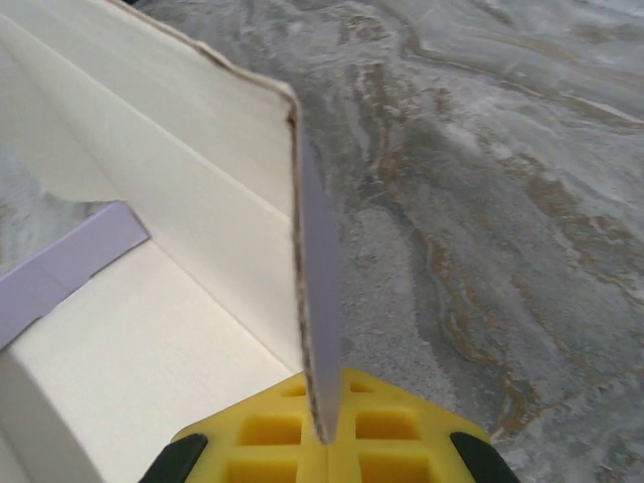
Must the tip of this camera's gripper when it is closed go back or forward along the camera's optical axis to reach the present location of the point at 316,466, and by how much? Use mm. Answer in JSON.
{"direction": "back", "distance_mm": 37}

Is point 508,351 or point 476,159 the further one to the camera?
point 476,159

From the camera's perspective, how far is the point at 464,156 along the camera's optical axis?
0.30 m

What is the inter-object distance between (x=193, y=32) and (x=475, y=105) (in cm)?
30.8

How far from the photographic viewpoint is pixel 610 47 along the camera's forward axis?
33.6 centimetres

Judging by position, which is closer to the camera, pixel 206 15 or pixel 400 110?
pixel 400 110

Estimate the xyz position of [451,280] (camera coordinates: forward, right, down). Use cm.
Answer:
(25.5, 8.3, 2.5)

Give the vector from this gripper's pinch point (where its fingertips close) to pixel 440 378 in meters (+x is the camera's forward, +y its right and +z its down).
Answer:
(0.134, 0.067, 0.044)

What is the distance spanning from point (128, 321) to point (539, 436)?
0.832 ft

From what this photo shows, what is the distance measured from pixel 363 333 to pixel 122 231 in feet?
0.59

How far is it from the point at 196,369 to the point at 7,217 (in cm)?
23.3

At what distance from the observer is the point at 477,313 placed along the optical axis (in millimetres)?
242

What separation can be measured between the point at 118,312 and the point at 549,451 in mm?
269

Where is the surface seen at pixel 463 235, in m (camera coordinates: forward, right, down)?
(0.269, 0.096, -0.004)

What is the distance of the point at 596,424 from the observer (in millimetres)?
206

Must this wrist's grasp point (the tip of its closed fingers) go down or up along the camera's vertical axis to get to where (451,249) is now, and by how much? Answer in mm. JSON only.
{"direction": "up", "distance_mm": 31}

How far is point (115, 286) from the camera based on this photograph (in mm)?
270

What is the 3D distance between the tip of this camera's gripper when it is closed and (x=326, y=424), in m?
0.03

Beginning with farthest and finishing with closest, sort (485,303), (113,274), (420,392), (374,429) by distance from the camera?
(113,274) > (485,303) > (420,392) > (374,429)

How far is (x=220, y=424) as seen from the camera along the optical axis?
68 mm

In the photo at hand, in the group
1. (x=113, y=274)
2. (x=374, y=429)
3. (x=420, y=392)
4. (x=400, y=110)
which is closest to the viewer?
(x=374, y=429)

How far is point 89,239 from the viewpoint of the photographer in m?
0.26

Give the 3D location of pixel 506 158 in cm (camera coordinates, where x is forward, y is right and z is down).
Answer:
(29.5, 13.8, -6.3)

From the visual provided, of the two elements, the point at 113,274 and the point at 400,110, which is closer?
the point at 113,274

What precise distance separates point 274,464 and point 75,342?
0.802 ft

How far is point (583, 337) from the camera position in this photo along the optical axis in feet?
0.75

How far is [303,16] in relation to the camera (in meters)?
0.41
